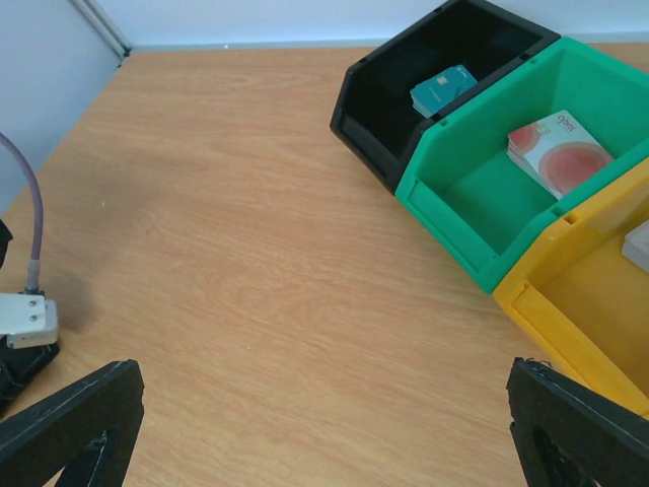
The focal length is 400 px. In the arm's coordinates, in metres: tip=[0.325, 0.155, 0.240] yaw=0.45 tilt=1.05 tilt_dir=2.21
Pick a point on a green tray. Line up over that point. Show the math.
Green tray: pixel (462, 188)
Where the gripper would land: (422, 455)
Offset right in the picture ~ 0.065 m
Offset up in the picture ~ 0.219 m
Picture right, in the arm's axes = (cos(yaw), sin(yaw)) = (cos(0.45), sin(0.45)) = (0.900, 0.435)
Picture up, in the arm's axes = (-sin(yaw), cos(yaw)) = (-0.435, 0.900)
Move = offset right * picture right + offset up * picture up = 0.065 * (0.900, 0.435) + 0.219 * (-0.435, 0.900) = (-0.037, 0.225) m
Goal = tip + move = (0.325, 0.155) + (-0.037, 0.225) = (0.288, 0.380) m
Distance to move = sqrt((-0.037)**2 + 0.225**2) = 0.228 m
Lined up to begin with (within 0.02 m)? 0.228 >= 0.02, so no
